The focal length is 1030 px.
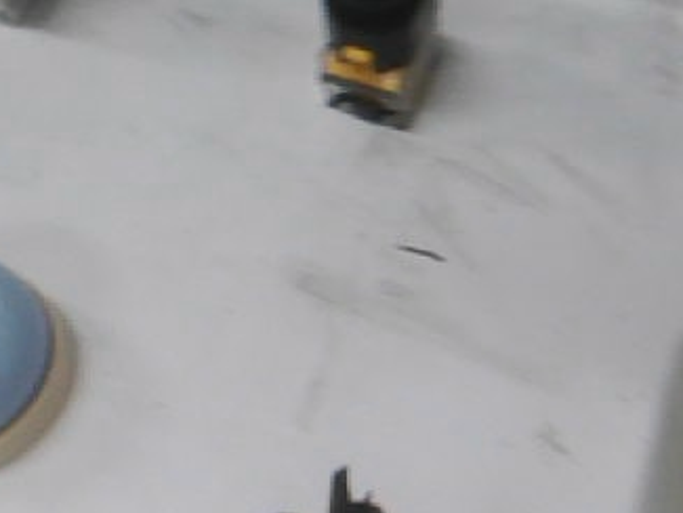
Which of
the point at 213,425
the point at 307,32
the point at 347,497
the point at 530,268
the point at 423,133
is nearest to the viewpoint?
the point at 347,497

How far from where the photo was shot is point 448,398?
0.288 metres

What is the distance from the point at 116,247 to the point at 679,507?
0.595 ft

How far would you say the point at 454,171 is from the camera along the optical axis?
327mm

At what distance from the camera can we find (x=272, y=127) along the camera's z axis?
1.115 ft

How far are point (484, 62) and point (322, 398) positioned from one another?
0.429 feet

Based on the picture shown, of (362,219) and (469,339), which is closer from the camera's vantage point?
(469,339)

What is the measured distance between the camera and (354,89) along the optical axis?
0.330 metres

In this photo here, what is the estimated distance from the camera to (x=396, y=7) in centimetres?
30.2

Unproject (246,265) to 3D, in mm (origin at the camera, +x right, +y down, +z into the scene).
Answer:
(-29, 3, 313)

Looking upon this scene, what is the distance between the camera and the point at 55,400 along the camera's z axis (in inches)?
11.30

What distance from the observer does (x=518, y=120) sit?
336 millimetres

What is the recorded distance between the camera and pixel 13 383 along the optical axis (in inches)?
10.69

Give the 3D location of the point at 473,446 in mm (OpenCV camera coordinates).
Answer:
(36, 52, 280)

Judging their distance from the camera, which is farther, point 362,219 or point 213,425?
point 362,219

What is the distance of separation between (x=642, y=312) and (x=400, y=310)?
69mm

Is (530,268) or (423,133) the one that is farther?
(423,133)

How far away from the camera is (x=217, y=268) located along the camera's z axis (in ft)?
1.027

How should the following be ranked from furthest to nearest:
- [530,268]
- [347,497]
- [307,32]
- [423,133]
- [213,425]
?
[307,32] → [423,133] → [530,268] → [213,425] → [347,497]

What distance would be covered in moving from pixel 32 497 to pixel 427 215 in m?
0.142

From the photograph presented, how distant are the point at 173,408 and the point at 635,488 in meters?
0.127

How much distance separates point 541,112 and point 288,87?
83 mm

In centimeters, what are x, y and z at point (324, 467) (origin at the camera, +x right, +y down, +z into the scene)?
(-0.5, 5.8, 27.9)
